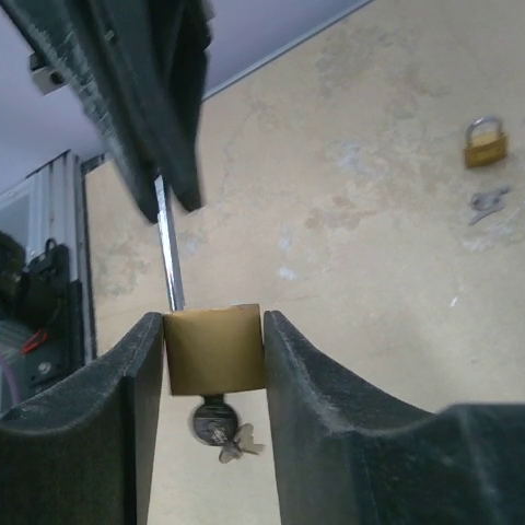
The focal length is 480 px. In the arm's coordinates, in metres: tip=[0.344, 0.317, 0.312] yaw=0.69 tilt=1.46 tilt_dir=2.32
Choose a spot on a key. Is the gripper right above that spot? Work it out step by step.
Key: pixel (220, 424)
Spot straight below the gripper: (213, 318)
Gap right in the image ~ -0.003 m
Gap up in the image ~ -0.030 m
Image right, in the arm's axes = (cos(yaw), sin(yaw)) = (cos(0.69), sin(0.69)) = (0.771, 0.637)
Image up, in the arm's axes = (-sin(yaw), cos(yaw)) = (-0.637, 0.771)
Move = gap right * image right + gap up * image up = -0.003 * (0.771, 0.637) + (-0.030) * (-0.637, 0.771) = (0.017, -0.025) m
Target = tip + move = (0.344, 0.317) + (0.017, -0.025) = (0.361, 0.292) m
Distance to move = sqrt(0.017**2 + (-0.025)**2) = 0.030 m
Lined up (within 0.02 m)? 0.030 >= 0.02, so no
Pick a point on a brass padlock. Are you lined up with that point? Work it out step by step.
Brass padlock: pixel (213, 356)
Spot straight below the gripper: (213, 318)
Gap right in the image ~ 0.002 m
Gap up in the image ~ -0.013 m
Image right, in the arm's axes = (cos(yaw), sin(yaw)) = (cos(0.69), sin(0.69)) = (0.771, 0.637)
Image up, in the arm's axes = (-sin(yaw), cos(yaw)) = (-0.637, 0.771)
Move = gap right * image right + gap up * image up = 0.002 * (0.771, 0.637) + (-0.013) * (-0.637, 0.771) = (0.010, -0.009) m
Target = tip + move = (0.344, 0.317) + (0.010, -0.009) = (0.354, 0.308) m
Distance to move = sqrt(0.010**2 + (-0.009)**2) = 0.013 m
Lined up (within 0.02 m)? 0.013 < 0.02, so yes
